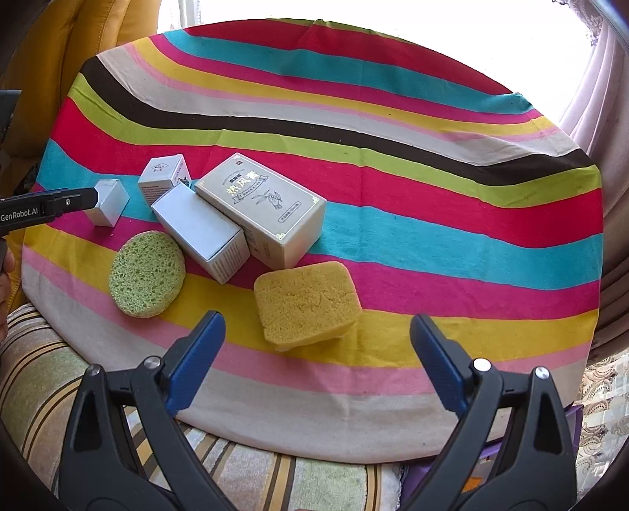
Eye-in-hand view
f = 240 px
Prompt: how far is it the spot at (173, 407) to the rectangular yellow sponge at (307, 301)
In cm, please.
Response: About 10.6 centimeters.

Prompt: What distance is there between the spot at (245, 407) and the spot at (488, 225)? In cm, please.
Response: About 32.3 centimeters.

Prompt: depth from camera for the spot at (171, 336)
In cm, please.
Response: About 15.3 centimeters.

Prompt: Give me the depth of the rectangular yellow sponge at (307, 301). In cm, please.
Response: About 15.1 centimeters.

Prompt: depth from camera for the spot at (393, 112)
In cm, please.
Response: About 38.3 centimeters.

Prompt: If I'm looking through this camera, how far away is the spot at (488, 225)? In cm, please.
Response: About 25.5 centimeters.

